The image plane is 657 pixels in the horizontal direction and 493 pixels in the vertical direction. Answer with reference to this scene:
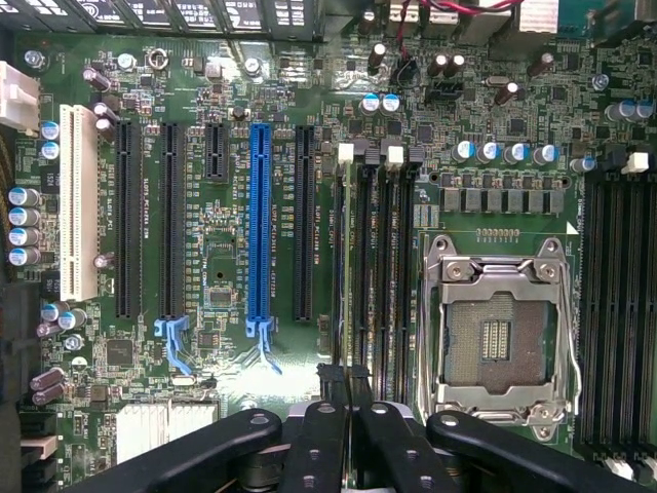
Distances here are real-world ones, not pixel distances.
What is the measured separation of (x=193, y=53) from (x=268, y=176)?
6.9 cm

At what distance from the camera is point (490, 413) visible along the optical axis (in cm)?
19.8

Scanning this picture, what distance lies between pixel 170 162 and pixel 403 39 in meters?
0.125

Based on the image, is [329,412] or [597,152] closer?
[329,412]

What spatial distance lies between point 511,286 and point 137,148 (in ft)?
0.615

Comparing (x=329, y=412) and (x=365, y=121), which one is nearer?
(x=329, y=412)

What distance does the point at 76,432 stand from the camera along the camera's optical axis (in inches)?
7.59

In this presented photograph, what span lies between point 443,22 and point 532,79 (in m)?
0.055

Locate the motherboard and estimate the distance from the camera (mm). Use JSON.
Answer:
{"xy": [215, 267], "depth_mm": 193}

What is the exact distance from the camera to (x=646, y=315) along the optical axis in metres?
0.201

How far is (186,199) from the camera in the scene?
0.628 feet

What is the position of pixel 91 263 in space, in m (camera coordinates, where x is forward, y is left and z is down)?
(0.185, 0.109, 0.006)

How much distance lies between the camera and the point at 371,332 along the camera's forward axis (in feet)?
0.644

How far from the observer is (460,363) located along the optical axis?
0.647 feet

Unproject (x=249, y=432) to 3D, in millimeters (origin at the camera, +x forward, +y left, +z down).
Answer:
(92, 18, 42)

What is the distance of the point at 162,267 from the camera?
18.8cm

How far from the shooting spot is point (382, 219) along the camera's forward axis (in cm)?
19.4

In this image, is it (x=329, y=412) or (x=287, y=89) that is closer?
(x=329, y=412)
